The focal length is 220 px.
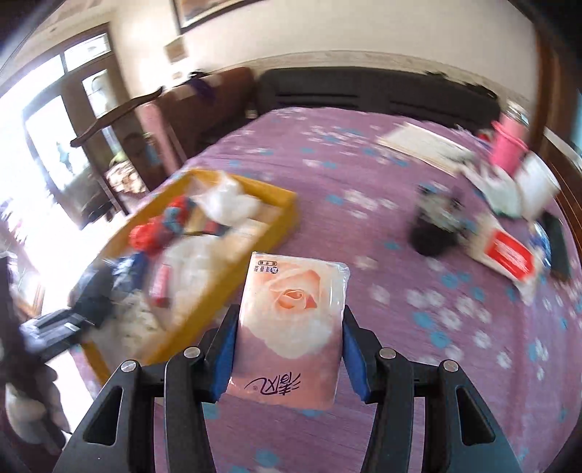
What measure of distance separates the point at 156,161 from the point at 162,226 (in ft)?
2.253

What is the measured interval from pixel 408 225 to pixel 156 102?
1.396m

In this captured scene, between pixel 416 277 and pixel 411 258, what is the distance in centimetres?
2.6

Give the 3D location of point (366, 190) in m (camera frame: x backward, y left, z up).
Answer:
(-0.319, -0.121, 0.093)

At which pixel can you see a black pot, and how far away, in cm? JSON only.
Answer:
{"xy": [432, 233], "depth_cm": 20.7}

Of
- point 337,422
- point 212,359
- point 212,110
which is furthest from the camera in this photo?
point 212,110

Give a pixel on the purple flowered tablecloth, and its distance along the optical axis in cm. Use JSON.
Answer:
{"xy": [424, 342], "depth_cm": 17.1}

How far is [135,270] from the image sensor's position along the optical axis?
250 mm

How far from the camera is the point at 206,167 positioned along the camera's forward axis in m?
0.433

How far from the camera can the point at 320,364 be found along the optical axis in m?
0.088

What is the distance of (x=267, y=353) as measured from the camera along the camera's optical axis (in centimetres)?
9.4

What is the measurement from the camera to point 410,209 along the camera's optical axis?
0.283 metres

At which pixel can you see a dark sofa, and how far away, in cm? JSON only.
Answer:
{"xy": [363, 91], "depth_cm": 110.7}

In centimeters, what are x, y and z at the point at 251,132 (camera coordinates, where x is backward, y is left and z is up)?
(-54.2, 9.8, 32.0)

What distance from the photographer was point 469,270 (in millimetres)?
207

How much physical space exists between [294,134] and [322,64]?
134.4cm

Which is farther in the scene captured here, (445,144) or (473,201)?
(445,144)

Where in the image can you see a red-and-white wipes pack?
(509,254)

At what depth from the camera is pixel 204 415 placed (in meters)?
0.154

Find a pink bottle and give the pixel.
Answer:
(509, 145)

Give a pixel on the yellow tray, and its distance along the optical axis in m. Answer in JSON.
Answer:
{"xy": [280, 215], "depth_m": 0.254}

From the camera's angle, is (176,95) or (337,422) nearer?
(337,422)

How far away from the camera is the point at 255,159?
415mm
